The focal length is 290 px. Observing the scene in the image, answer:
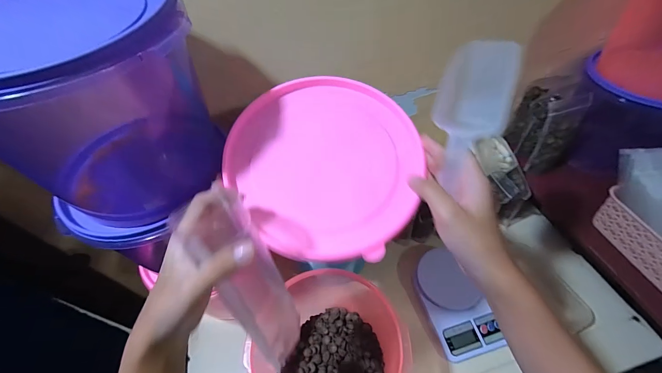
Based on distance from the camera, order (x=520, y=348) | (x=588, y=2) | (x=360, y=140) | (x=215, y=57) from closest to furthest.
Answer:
1. (x=520, y=348)
2. (x=360, y=140)
3. (x=215, y=57)
4. (x=588, y=2)

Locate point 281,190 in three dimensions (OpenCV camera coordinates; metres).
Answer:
(-0.052, 0.005, 0.305)

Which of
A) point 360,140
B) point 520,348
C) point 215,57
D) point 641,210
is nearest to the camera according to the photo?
point 520,348

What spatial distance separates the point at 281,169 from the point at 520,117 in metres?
0.59

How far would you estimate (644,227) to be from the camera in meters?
0.46

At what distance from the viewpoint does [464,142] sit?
9.84 inches

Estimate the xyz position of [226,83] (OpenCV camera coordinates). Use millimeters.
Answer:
(-142, -141, 399)

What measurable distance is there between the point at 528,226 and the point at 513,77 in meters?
0.56

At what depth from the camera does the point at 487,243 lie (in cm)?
21.8

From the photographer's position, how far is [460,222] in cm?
21.8

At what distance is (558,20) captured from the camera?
55.6 cm

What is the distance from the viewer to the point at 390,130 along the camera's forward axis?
32.1 centimetres

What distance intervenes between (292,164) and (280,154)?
0.056 feet

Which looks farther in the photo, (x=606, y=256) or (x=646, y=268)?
(x=606, y=256)

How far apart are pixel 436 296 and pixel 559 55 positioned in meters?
0.55

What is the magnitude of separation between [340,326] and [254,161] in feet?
1.24

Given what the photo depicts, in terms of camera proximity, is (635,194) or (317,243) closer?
(317,243)

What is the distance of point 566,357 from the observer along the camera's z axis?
20.5 cm

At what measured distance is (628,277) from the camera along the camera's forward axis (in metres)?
0.50

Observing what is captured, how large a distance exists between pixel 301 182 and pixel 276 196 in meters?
0.03

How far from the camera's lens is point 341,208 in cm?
29.9

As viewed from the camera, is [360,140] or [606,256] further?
[606,256]

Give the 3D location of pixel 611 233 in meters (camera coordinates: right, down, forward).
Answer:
(0.494, 0.083, 0.514)
